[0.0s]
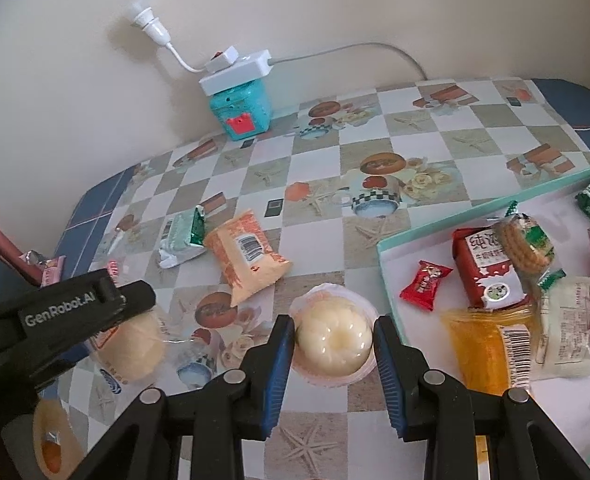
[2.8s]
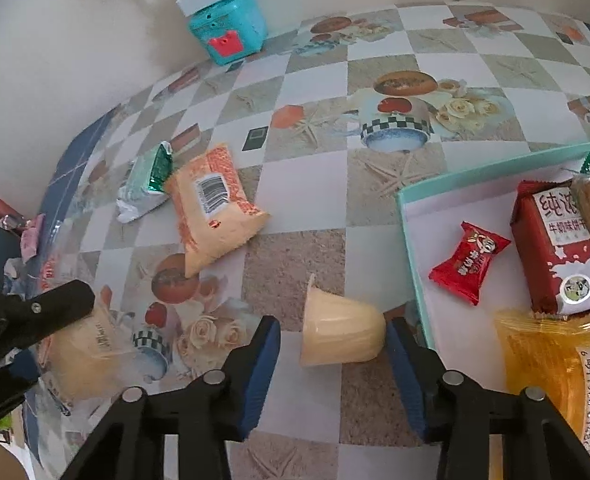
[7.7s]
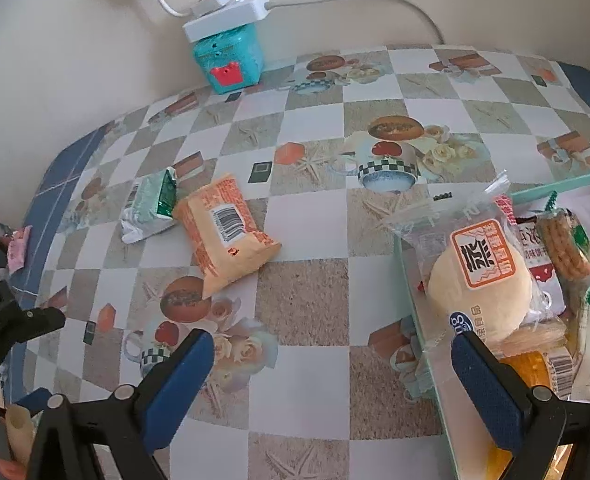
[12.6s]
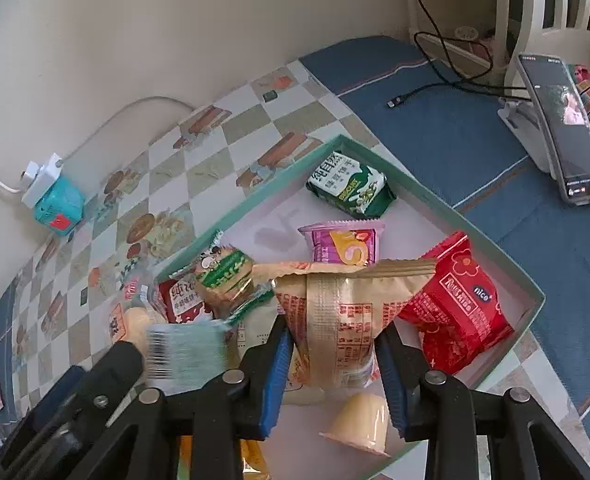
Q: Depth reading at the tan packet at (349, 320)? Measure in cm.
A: roughly 10.1 cm
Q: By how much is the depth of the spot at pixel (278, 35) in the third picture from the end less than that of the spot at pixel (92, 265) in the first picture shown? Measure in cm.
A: 9.8 cm
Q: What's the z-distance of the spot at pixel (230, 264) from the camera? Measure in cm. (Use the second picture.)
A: roughly 19.0 cm
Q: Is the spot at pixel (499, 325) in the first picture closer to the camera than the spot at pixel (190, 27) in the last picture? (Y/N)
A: Y
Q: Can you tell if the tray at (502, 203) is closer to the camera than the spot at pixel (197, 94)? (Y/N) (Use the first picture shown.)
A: Y
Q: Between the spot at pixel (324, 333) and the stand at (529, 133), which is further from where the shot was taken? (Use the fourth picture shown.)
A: the stand at (529, 133)
